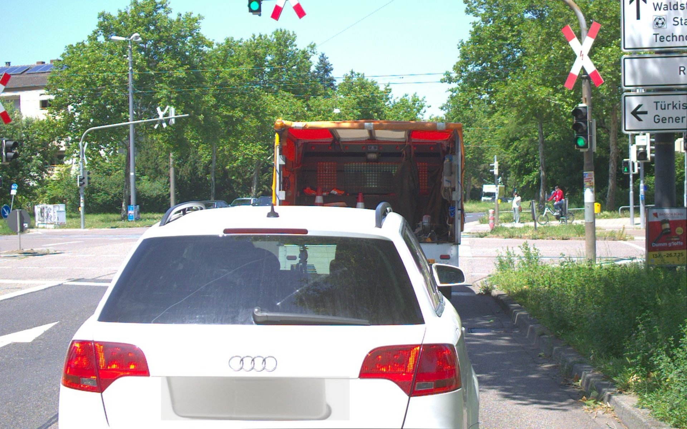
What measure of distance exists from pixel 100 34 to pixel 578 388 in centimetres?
7321

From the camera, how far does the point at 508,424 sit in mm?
8109

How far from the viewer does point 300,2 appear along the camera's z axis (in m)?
25.6

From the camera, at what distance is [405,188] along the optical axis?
15539 millimetres

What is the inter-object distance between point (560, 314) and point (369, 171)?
19.8 ft

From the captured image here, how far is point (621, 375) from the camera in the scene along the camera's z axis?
9.02 metres

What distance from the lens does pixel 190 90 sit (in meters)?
76.9

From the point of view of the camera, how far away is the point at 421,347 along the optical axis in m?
4.50

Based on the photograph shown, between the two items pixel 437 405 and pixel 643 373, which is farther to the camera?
pixel 643 373

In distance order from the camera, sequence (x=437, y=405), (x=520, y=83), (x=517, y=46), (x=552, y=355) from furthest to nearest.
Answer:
(x=517, y=46), (x=520, y=83), (x=552, y=355), (x=437, y=405)

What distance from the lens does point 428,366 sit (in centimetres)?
463

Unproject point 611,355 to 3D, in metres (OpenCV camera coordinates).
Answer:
(2.17, 1.16, 9.84)

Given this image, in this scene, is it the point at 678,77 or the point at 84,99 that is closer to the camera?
the point at 678,77

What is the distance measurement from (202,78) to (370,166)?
61.2 m

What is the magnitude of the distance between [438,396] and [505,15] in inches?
2605

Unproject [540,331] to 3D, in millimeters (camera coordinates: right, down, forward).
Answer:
(2083, 1259, 12842)

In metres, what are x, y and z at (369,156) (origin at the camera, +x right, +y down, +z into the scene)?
(0.40, -0.76, 17.18)

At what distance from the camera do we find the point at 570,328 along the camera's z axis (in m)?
11.7

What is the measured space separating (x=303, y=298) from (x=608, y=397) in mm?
3310

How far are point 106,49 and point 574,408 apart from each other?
7122 centimetres

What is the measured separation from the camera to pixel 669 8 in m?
18.3

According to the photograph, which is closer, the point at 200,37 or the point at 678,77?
the point at 678,77

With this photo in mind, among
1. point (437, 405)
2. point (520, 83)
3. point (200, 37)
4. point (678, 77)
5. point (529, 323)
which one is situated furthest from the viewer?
point (200, 37)
